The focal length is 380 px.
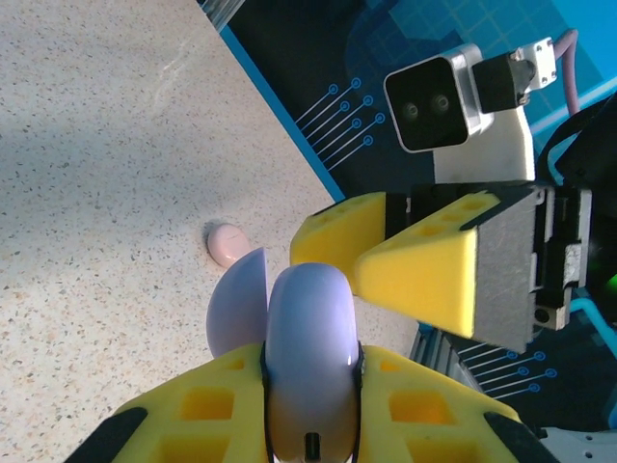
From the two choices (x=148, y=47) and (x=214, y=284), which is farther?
(x=148, y=47)

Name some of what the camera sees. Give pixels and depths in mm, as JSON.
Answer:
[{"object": "pale purple charging case", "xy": [310, 338], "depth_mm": 76}]

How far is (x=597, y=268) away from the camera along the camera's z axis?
21.8cm

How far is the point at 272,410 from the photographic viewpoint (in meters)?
0.074

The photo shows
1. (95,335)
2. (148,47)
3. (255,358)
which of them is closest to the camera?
(255,358)

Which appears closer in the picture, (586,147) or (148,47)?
(586,147)

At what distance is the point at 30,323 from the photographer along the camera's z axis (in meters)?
0.242

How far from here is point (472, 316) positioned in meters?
0.120

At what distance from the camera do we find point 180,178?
408mm

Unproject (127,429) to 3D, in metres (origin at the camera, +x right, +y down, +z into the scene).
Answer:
(-0.030, 0.033, 0.061)

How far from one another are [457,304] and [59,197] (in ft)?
1.015

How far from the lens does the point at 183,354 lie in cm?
31.0

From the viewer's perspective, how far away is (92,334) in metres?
0.266

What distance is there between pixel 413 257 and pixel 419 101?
95 mm

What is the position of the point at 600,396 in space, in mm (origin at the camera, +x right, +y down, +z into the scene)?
(488, 277, 621)

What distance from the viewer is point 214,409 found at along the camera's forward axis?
0.070m

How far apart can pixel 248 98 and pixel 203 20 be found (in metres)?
0.165

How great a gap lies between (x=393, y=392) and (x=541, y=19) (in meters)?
0.628
